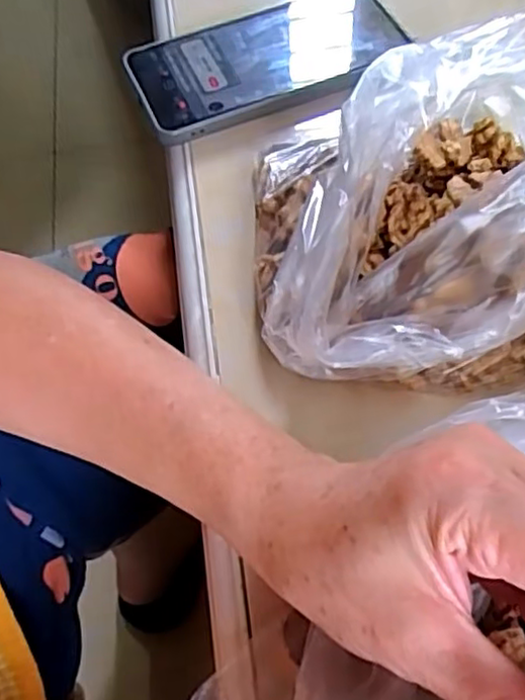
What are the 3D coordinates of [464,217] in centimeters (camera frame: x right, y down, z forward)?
(8.2, -5.3, 26.4)

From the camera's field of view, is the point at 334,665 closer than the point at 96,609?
Yes

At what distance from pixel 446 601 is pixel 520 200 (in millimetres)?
159

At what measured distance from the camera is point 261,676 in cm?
24.5

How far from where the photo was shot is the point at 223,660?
25.8 cm

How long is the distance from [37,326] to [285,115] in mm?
191

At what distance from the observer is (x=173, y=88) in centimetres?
38.4

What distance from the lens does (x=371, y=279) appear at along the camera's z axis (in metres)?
0.277

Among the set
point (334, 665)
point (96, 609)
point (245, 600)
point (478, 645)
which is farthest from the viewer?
point (96, 609)

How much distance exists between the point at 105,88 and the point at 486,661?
4.544ft

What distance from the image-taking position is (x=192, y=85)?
383 millimetres

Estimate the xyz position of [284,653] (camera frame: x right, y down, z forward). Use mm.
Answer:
(9, 110, 245)

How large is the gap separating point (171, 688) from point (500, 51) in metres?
0.655

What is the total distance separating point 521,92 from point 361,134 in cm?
10.0

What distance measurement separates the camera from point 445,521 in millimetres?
162

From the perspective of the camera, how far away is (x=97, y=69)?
1.343m

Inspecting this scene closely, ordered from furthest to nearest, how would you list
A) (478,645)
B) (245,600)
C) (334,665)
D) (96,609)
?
(96,609) > (245,600) > (334,665) > (478,645)

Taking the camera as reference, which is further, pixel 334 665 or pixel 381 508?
pixel 334 665

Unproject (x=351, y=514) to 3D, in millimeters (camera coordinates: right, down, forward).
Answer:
(26, 46, 187)

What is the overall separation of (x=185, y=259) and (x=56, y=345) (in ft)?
0.302

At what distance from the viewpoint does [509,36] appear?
0.897 ft

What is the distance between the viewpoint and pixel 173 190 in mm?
367
